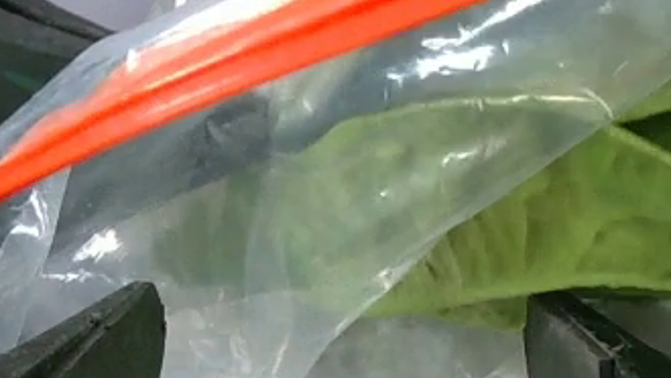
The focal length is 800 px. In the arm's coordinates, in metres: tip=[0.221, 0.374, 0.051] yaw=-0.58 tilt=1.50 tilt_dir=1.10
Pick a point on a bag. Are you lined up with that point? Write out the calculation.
Bag: at (330, 153)
Where the gripper would land if lowered vertically: (474, 328)
Offset right in the picture ≈ 0.019 m (measured in the arm's xy plane; from this camera angle, the point appears left of the landing spot)
Offset up in the picture ≈ 0.013 m
Picture right, in the arm's axes = (cos(yaw), sin(yaw)) = (cos(-0.58), sin(-0.58)) = (0.836, -0.548)
Picture up, in the arm's axes = (-sin(yaw), cos(yaw)) = (0.548, 0.836)
Move = offset right · picture right + offset up · picture up = 0.019 · (0.836, -0.548) + 0.013 · (0.548, 0.836) = (0.023, 0.000) m
New position = tip + move = (0.221, 0.374) + (0.023, 0.000) = (0.244, 0.374) m
Distance to move = √(0.023² + 0.000²) = 0.023 m
Lined up (within 0.02 m)? 0.023 ≥ 0.02, so no
